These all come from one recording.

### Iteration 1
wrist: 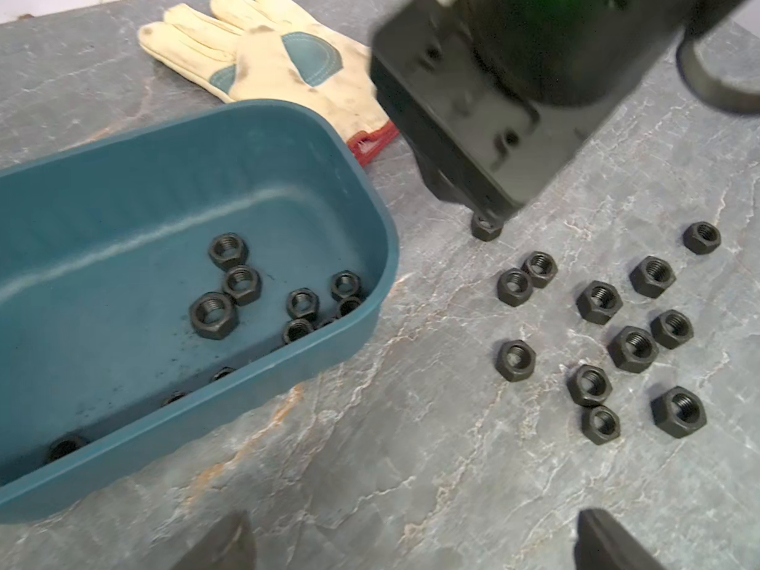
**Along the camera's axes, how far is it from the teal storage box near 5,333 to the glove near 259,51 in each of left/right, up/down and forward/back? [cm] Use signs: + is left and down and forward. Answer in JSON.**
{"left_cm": -10.7, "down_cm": -21.6, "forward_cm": 11.3}


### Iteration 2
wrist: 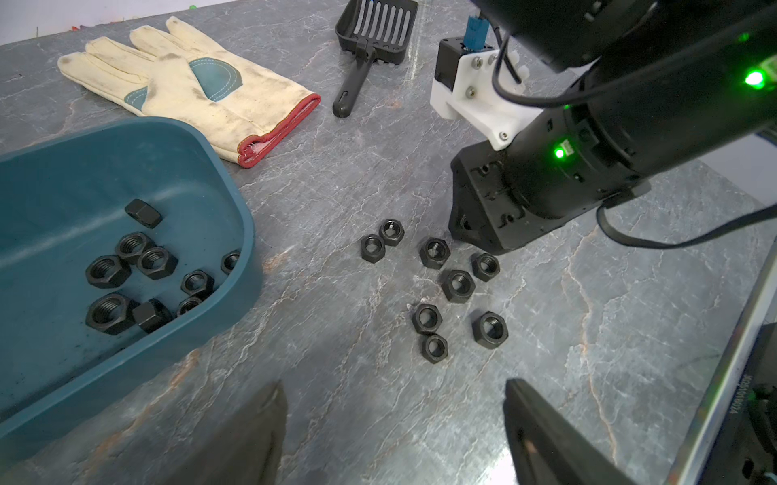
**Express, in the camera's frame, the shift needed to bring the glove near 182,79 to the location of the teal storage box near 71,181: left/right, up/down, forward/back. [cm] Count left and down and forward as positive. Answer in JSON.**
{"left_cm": 1.2, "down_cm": 12.0, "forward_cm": -9.1}

